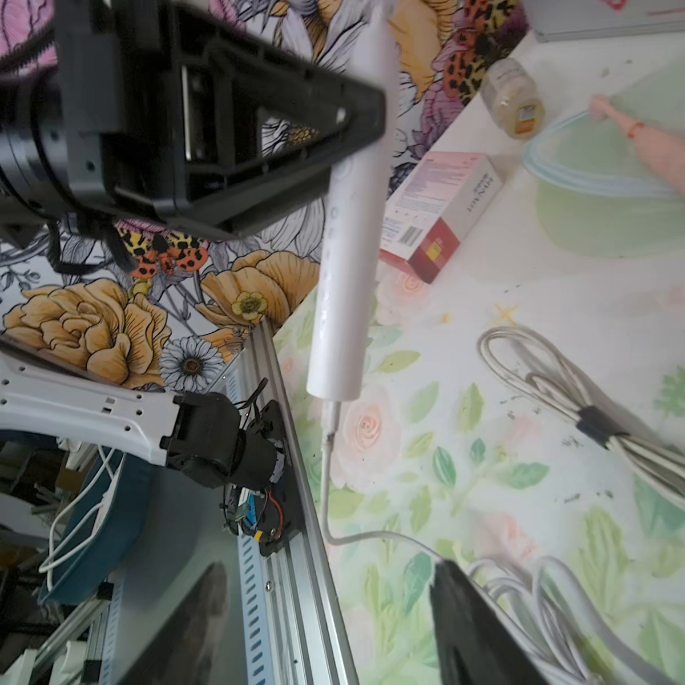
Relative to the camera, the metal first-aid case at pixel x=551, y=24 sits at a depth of 44.5 centimetres.
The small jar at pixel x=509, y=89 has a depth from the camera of 41.0 centimetres.
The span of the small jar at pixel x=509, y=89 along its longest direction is 9.6 centimetres.
